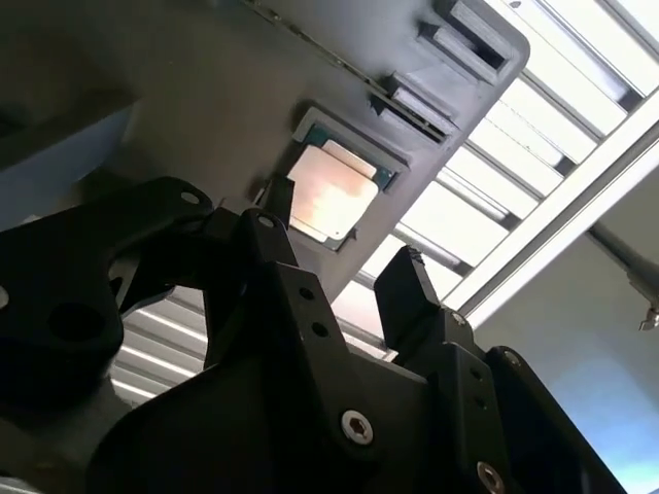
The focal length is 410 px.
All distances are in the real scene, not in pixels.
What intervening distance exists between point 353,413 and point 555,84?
0.198 m

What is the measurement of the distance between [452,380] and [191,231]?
0.072 meters

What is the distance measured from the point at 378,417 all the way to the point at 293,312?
0.080ft

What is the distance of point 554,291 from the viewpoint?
128.0 cm

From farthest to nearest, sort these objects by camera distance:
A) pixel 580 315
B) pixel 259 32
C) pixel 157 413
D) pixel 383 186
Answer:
pixel 580 315, pixel 383 186, pixel 259 32, pixel 157 413

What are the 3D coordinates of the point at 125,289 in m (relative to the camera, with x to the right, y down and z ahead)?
(-0.046, 0.010, 0.092)

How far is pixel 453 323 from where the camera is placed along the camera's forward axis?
0.116 metres

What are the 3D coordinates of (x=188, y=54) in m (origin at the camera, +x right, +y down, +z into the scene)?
(-0.063, -0.086, 0.181)

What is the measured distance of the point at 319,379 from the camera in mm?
67

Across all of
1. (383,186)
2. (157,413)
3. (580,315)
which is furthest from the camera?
(580,315)

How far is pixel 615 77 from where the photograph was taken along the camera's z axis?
0.194 metres

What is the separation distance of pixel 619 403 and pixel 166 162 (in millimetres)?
1996

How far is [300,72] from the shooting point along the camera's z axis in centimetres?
18.5

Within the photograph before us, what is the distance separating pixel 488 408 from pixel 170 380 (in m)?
0.276

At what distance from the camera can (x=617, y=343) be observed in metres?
1.420

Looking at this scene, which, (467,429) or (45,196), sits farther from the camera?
(45,196)

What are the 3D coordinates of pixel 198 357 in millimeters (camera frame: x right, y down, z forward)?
(-94, 80, 291)

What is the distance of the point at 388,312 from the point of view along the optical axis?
5.53 inches

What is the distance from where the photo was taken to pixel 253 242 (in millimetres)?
101

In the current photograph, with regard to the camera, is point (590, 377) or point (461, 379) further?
point (590, 377)

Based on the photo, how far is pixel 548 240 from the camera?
0.240 meters

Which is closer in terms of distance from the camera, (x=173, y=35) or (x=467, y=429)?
(x=467, y=429)

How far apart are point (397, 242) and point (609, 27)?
142mm
